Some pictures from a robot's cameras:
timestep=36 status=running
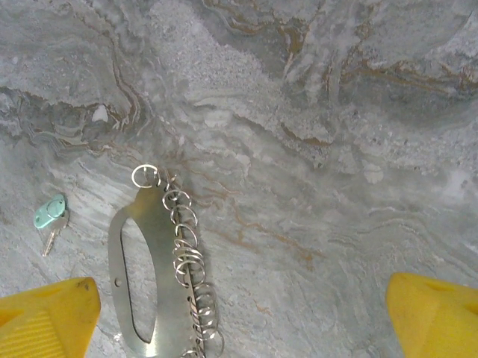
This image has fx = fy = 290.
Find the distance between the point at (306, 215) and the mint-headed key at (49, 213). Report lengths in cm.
25.6
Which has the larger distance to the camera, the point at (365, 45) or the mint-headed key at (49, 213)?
mint-headed key at (49, 213)
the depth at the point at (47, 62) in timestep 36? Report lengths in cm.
33.7
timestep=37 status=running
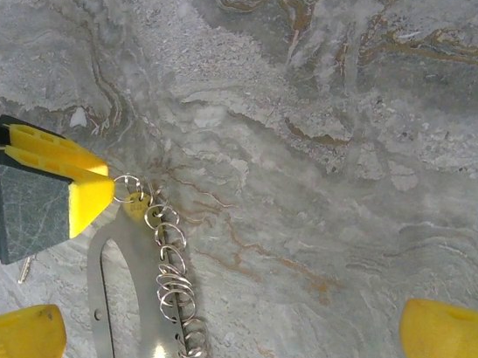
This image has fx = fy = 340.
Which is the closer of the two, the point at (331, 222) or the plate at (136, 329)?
point at (331, 222)
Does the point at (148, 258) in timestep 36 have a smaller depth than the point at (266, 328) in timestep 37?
no
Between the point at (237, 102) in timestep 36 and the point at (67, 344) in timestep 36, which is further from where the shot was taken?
point at (237, 102) in timestep 36
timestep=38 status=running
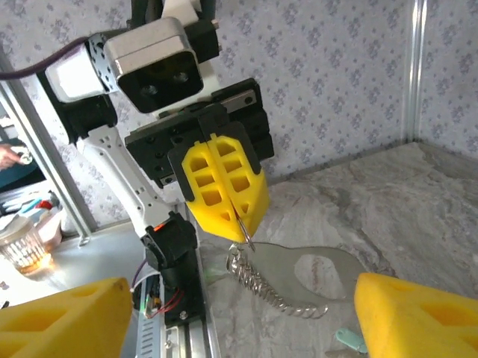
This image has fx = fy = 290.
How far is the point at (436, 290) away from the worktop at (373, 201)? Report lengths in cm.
65.1
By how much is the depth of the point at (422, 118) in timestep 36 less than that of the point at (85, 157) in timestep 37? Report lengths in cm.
3.7
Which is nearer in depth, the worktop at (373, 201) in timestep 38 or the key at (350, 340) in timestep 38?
key
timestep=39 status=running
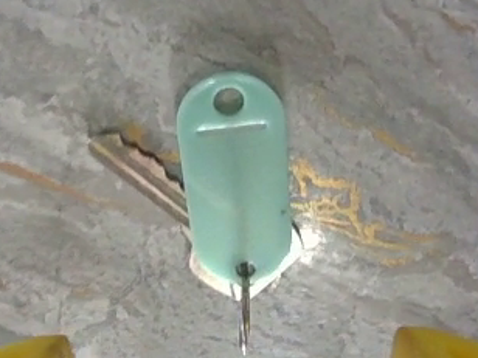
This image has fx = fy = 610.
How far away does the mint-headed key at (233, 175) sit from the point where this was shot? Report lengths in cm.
12.7
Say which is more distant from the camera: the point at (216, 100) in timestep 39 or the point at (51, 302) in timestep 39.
point at (51, 302) in timestep 39
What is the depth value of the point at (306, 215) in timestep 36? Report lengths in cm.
20.1
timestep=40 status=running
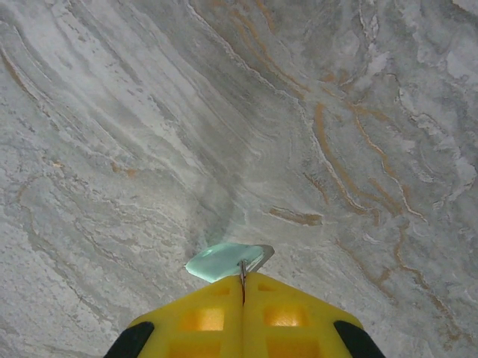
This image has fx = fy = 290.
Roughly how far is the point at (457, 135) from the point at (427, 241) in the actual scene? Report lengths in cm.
4.9
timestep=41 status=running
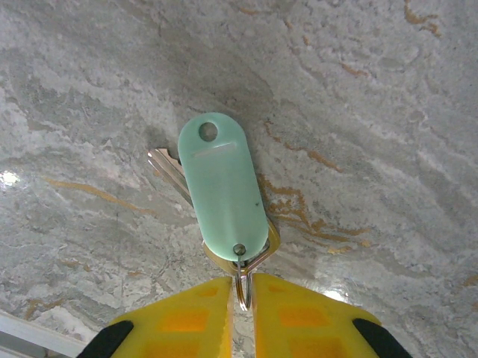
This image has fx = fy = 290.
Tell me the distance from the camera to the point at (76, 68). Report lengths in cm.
9.4
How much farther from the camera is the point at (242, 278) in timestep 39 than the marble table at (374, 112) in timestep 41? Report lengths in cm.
5.2
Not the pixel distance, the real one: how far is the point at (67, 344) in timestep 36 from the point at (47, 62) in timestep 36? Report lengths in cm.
36.2
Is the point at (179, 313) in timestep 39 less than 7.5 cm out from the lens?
no
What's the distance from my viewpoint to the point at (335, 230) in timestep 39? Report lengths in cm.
14.0
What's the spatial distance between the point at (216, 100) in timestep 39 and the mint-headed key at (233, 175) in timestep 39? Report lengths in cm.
1.7
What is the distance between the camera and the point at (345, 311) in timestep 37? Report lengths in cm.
17.3
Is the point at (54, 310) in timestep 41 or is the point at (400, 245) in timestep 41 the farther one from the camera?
point at (54, 310) in timestep 41
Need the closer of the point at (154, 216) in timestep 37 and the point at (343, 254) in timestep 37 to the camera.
point at (343, 254) in timestep 37
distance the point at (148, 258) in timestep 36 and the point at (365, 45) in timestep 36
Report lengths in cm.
23.4
